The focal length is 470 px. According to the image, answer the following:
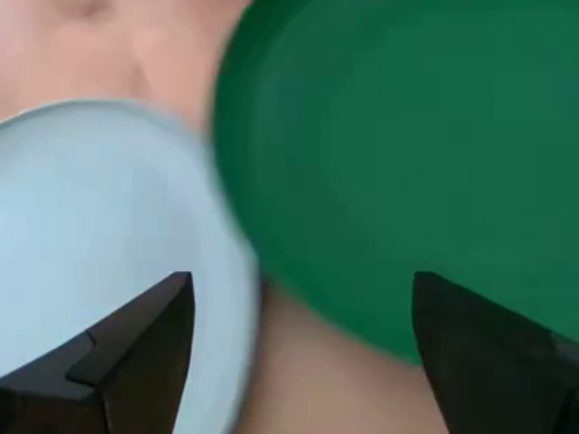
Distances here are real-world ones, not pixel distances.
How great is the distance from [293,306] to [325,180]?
61mm

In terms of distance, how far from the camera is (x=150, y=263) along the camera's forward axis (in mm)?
239

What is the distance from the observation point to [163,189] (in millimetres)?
253

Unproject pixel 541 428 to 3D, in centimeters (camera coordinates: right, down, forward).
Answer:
(3.5, 3.0, 6.7)

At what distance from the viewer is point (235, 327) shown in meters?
0.202

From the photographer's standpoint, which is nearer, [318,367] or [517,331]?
[517,331]

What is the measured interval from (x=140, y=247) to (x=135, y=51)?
14.7 centimetres

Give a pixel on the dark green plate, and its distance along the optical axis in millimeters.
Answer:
(479,131), 218 millimeters

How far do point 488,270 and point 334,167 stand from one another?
82 mm

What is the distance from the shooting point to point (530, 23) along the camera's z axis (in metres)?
0.233

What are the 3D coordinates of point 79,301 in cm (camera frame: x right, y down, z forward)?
(-11.2, 4.5, 24.3)

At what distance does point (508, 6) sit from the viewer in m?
0.240

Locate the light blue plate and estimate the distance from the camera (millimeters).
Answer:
(29, 261), 264 millimeters

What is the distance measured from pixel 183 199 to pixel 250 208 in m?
0.051

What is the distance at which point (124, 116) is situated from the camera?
0.274 m

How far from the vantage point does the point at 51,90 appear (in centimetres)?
32.0

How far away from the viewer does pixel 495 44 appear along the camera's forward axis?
0.234 m

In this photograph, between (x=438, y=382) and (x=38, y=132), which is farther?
(x=38, y=132)

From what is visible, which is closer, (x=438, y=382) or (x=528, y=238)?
(x=438, y=382)
